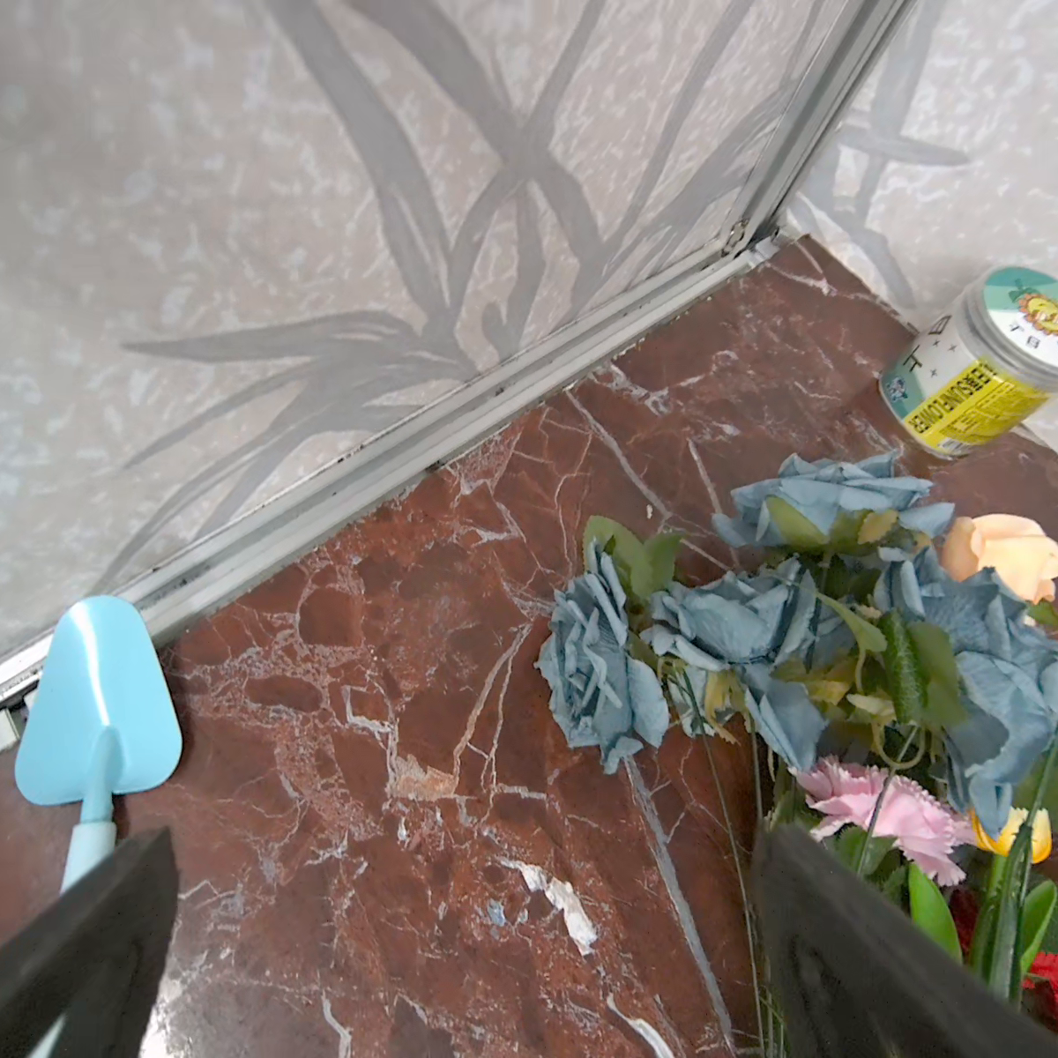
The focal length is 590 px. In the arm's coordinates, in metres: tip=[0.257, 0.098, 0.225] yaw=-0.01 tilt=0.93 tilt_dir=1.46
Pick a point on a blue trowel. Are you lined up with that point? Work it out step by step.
Blue trowel: at (99, 707)
Going straight down, the gripper lands at: (405, 843)
Gap right in the image ≈ -0.149 m
Gap up in the image ≈ 0.056 m
Image right, in the arm's axes = (cos(yaw), sin(yaw)) = (cos(-0.01), sin(-0.01)) = (1.000, -0.010)
Image up, in the arm's axes = (-sin(yaw), cos(yaw)) = (0.010, 1.000)
Move = gap right · image right + gap up · image up = -0.149 · (1.000, -0.010) + 0.056 · (0.010, 1.000) = (-0.148, 0.057) m
New position = tip + move = (0.257, 0.098) + (-0.148, 0.057) = (0.109, 0.155) m
Length of the move = √((-0.148)² + 0.057²) = 0.159 m
Lined up (within 0.02 m)? 0.159 ≥ 0.02, so no
